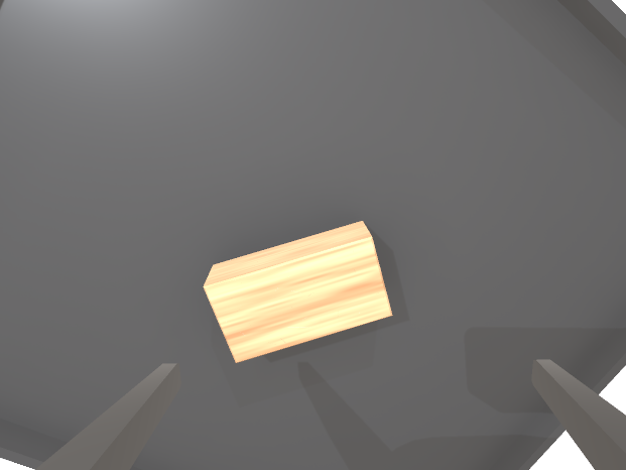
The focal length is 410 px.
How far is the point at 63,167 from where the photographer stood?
0.167m

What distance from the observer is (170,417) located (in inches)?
8.14

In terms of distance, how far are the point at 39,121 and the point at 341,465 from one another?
214 millimetres

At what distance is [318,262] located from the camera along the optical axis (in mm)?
160

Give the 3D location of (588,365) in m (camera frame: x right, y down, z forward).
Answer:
(0.147, 0.070, 0.210)

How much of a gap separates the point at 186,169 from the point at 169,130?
16mm

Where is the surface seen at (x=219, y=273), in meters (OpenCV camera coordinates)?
(-0.038, 0.016, 0.170)

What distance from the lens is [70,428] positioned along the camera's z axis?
205 millimetres

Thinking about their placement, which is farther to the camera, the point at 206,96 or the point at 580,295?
the point at 580,295

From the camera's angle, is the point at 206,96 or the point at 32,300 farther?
the point at 32,300

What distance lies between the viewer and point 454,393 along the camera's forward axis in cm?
21.3

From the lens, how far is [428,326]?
7.86 inches

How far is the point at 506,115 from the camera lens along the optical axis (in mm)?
169

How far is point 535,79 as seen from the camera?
0.543 ft

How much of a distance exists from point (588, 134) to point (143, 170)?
190mm

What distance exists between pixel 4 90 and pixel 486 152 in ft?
0.618
